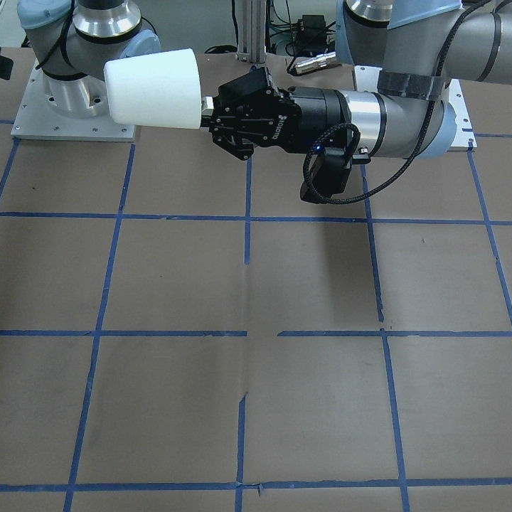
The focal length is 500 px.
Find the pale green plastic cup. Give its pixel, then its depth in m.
(159, 89), 0.467 m
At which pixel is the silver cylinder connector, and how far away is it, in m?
(323, 60), 1.180 m
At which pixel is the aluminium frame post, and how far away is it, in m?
(252, 14), 1.092 m
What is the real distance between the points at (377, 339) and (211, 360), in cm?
28.6
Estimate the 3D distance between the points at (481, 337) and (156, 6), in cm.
220.0
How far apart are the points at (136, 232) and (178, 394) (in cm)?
32.6
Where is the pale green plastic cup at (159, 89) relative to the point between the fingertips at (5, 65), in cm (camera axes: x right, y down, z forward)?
15.1, 2.7, -1.0
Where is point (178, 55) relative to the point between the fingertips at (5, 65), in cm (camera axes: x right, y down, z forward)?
16.8, -0.8, -0.3
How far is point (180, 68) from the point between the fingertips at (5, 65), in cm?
17.0
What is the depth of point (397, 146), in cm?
59.2
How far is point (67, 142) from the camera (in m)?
1.040
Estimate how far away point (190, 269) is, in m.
0.908
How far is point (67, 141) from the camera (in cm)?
104.1
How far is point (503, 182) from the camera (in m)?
1.041
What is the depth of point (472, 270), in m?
0.938
